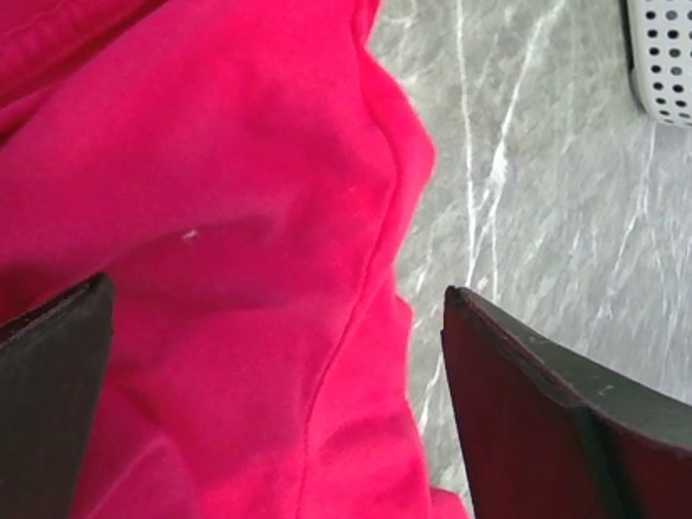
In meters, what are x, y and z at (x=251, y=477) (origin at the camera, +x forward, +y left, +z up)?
(0.183, 0.026, -0.060)

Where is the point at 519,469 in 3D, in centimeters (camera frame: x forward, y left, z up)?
(9.9, -2.5, -3.0)

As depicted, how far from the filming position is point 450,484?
30.2 cm

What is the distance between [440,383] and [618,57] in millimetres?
247

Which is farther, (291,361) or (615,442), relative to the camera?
(291,361)

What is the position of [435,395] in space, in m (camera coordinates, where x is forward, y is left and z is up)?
(0.284, -0.037, -0.057)

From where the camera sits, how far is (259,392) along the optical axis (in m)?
0.18

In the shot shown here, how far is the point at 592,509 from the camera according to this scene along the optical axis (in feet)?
0.25

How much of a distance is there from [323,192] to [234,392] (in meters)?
0.06

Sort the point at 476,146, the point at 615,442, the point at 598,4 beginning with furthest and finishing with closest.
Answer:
the point at 598,4 > the point at 476,146 > the point at 615,442

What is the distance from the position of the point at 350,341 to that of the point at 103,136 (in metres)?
0.11

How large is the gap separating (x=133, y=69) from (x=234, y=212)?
4.4 cm

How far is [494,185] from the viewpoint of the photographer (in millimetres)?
302

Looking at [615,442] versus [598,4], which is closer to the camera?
[615,442]

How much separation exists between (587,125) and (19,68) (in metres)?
0.32

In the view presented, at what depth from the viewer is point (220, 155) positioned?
0.16 meters

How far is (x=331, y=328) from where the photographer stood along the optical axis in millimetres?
198

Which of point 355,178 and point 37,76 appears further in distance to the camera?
point 355,178

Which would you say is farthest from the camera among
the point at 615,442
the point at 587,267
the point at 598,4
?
the point at 587,267

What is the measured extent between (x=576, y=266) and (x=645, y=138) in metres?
0.13

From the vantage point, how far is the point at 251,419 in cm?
18.0

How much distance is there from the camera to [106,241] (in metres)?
0.14

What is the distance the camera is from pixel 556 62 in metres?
0.34
